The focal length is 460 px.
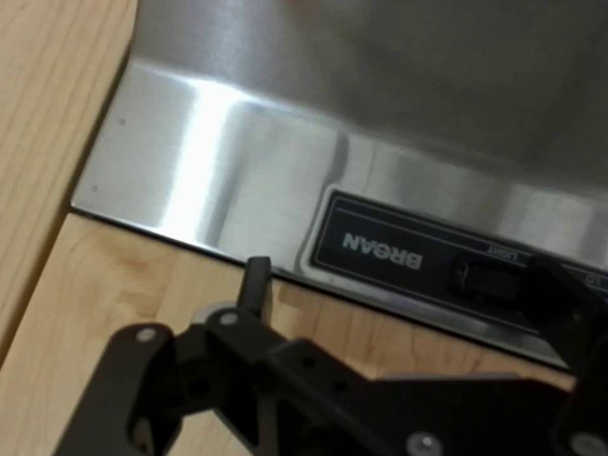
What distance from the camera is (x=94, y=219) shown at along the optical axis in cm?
18.3

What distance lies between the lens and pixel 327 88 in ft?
0.555

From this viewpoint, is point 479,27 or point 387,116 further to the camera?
point 387,116

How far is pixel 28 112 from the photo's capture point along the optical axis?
0.195 m

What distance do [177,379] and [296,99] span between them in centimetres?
11.3

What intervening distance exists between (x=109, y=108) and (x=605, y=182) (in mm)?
189

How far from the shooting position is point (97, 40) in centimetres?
19.9

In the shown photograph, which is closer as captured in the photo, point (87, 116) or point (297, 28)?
point (297, 28)

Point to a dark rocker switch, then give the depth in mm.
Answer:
(493, 280), 162 mm

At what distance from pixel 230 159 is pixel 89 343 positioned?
86 mm

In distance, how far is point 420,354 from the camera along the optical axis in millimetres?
164

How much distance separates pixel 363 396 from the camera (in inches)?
3.20

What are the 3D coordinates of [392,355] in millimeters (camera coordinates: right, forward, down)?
(31, 165, 45)

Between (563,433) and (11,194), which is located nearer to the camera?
(563,433)

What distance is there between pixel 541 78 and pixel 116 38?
16.6 cm

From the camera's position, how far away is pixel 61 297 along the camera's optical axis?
17.8cm

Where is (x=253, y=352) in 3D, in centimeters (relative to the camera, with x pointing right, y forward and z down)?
(-1.1, 9.9, 2.7)

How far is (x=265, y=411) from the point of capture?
0.096m
